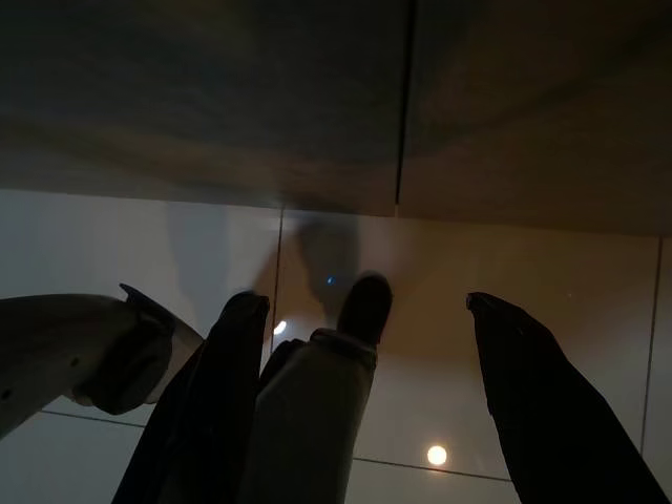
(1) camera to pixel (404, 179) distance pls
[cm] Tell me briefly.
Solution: Somewhere near 30.2 cm.
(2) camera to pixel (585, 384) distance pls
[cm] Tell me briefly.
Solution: Somewhere near 8.0 cm.
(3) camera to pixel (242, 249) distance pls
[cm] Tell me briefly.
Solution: Somewhere near 67.0 cm.
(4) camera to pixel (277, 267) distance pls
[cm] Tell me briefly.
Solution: Somewhere near 66.2 cm.
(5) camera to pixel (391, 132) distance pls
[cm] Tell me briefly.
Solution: Somewhere near 19.4 cm.
